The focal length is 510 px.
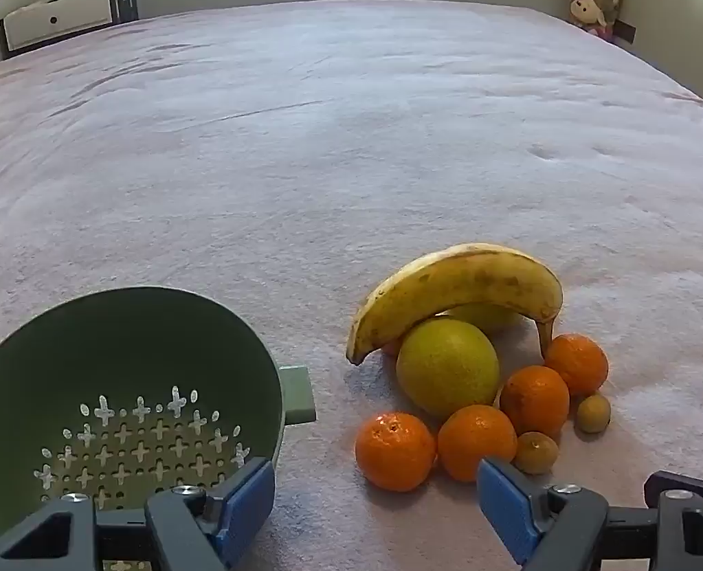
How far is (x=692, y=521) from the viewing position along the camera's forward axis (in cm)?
7.5

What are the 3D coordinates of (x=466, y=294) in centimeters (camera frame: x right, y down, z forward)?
(7.1, 0.5, 31.4)

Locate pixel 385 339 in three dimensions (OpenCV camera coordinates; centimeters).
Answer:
(2.1, 3.4, 32.6)

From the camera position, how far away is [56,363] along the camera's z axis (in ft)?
0.950

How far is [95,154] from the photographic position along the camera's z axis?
0.632 m

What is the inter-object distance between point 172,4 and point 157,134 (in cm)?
173.0

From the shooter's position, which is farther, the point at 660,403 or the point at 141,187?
the point at 141,187

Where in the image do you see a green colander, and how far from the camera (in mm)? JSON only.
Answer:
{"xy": [97, 367], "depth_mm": 309}

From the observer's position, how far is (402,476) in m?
0.269

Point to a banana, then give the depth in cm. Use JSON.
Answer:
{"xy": [458, 285], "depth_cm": 31.1}

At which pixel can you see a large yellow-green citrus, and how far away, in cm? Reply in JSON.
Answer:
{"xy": [448, 367], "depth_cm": 29.7}

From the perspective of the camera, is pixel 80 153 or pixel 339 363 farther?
pixel 80 153

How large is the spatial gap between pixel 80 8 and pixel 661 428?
2.099 metres

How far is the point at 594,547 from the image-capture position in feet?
0.238

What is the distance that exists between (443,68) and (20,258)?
0.751 meters

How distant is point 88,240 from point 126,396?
0.227 m

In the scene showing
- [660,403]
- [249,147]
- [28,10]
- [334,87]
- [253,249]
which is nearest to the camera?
[660,403]

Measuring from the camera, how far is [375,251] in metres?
0.448

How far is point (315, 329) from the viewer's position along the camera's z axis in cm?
37.9

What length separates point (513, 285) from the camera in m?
0.314
